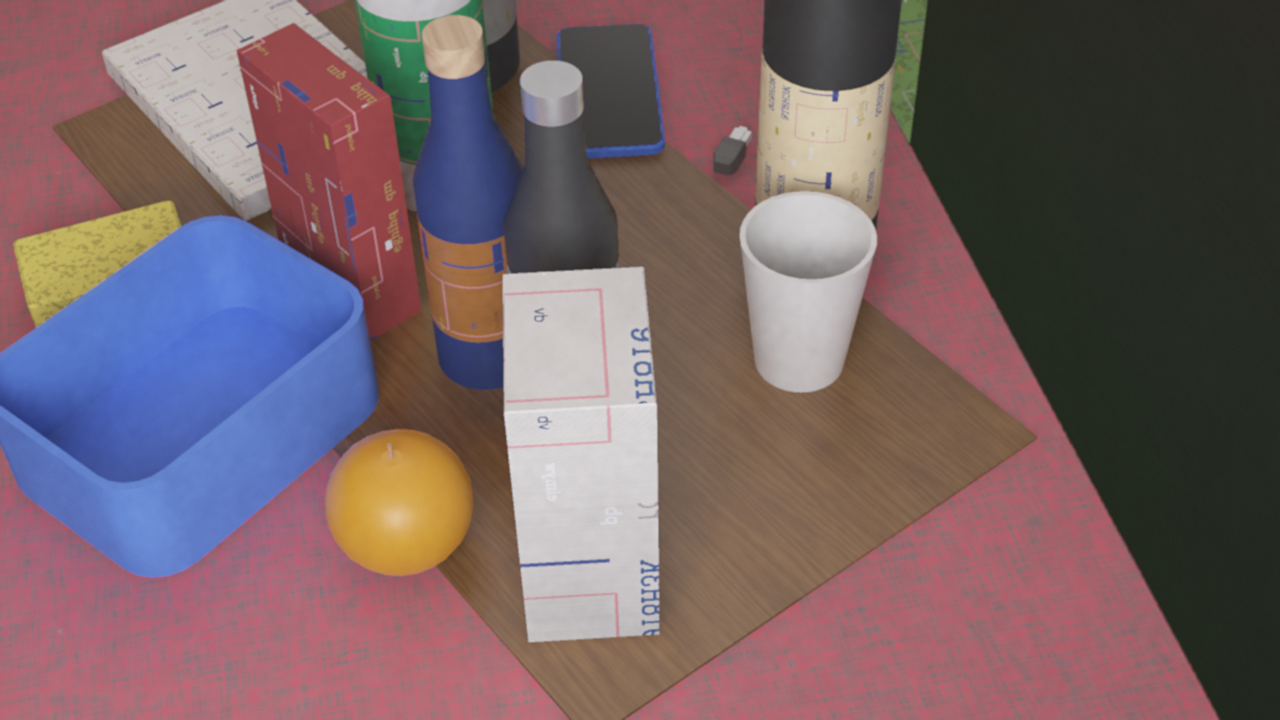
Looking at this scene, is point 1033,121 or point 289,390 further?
point 1033,121

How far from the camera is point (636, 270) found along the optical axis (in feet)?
2.719

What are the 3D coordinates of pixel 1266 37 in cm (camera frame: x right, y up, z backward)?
(38.0, 19.6, -105.6)

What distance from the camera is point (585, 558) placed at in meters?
0.846

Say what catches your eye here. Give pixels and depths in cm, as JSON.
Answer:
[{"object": "phone", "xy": [616, 88], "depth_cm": 120.1}, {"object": "bin", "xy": [179, 384], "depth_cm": 102.0}]

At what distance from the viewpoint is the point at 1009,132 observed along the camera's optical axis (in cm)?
148.6

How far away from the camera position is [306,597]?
3.016 ft

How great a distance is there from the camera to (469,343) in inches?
38.99

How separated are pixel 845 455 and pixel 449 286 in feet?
0.790

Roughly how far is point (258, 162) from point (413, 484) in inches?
13.57

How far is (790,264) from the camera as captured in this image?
101.4 cm

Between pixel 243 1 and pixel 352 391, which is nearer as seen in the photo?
pixel 352 391

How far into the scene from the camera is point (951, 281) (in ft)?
3.538

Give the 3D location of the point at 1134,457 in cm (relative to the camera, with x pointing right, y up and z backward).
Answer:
(38.4, -7.6, -135.2)

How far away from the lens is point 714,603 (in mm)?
910

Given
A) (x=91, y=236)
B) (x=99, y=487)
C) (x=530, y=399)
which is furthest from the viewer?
(x=91, y=236)

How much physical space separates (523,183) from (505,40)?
34.1 cm

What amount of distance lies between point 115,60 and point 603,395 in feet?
1.987
